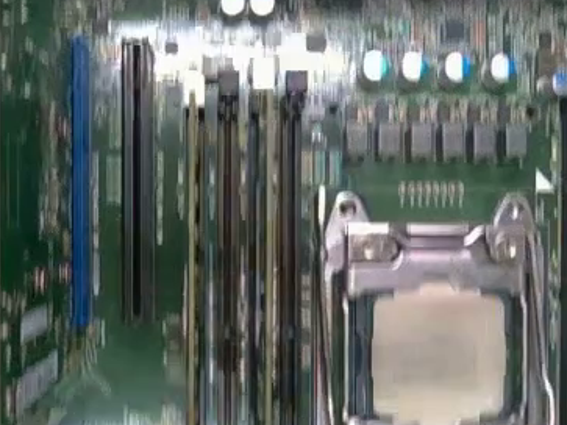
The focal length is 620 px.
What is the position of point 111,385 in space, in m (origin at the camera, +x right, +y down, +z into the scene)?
(-0.056, 0.056, 0.196)

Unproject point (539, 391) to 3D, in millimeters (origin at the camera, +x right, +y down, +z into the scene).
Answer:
(84, 59, 207)

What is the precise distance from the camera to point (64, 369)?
178mm

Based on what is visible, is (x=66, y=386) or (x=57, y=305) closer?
(x=57, y=305)

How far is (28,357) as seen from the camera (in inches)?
5.64

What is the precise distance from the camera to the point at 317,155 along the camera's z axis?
204 millimetres

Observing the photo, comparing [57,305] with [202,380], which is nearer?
[57,305]

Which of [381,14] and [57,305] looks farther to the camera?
[381,14]

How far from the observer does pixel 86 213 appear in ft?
0.638

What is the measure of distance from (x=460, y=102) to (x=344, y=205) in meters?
0.051

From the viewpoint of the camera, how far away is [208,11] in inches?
7.91

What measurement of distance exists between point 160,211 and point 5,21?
0.082 m

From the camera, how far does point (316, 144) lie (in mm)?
204

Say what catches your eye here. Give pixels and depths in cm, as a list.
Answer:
- silver processor (436, 352): 19.9 cm

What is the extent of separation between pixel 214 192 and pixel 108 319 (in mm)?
53

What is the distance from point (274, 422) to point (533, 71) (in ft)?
0.472

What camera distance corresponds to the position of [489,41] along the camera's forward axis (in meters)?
0.210

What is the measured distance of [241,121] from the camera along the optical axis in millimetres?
199
